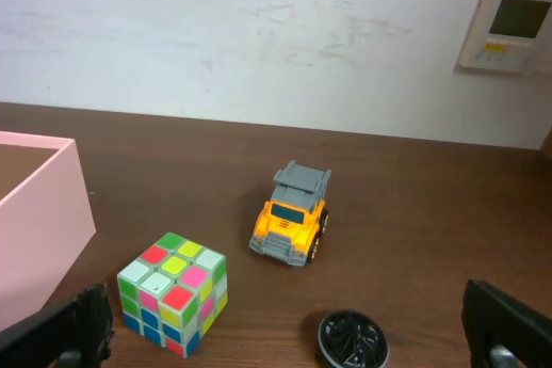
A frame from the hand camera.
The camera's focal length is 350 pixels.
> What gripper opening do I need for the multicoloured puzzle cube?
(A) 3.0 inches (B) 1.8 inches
A
